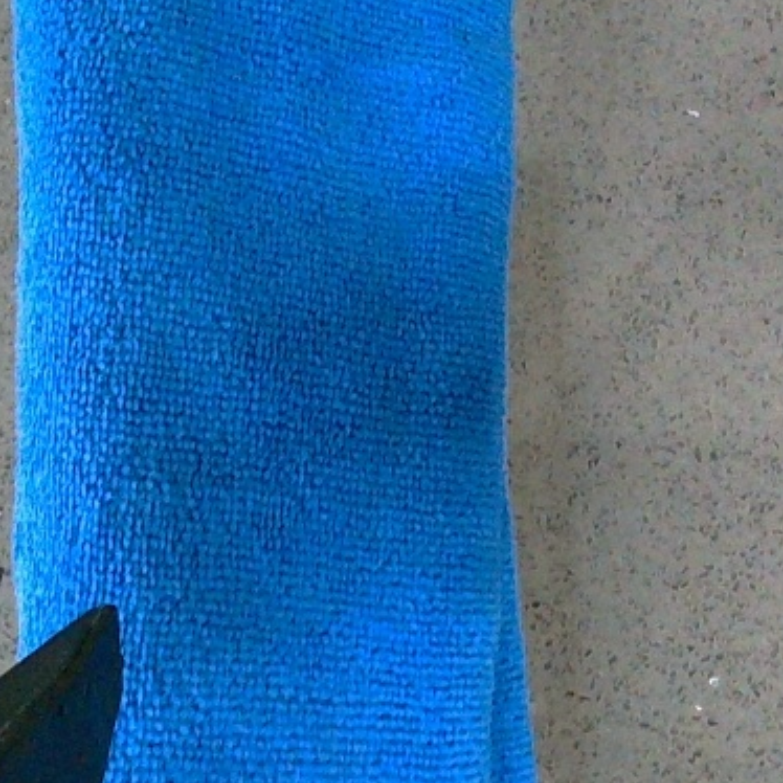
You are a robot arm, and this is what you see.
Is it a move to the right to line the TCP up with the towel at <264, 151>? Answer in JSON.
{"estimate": false}
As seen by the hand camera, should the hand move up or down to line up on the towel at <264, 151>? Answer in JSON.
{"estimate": "up"}
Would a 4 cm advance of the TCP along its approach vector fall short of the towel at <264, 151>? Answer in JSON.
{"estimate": true}
